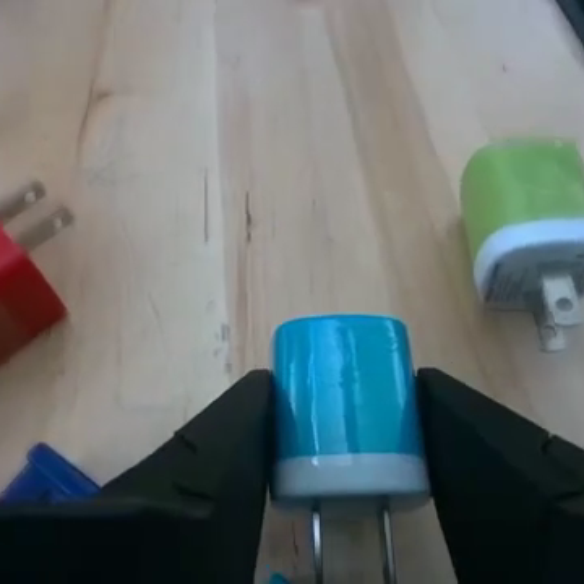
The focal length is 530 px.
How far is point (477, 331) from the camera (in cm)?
13.8
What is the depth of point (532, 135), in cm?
17.6
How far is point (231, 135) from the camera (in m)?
0.17
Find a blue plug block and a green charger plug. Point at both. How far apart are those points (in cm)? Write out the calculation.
Blue plug block: at (47, 480), depth: about 10.3 cm
Green charger plug: at (531, 210), depth: about 12.3 cm
Offset across the image: about 11.9 cm
Depth offset = 12.3 - 10.3 = 2.0 cm
Distance = sqrt(offset across the image^2 + depth offset^2) = sqrt(11.9^2 + 2.0^2) = 12.1 cm
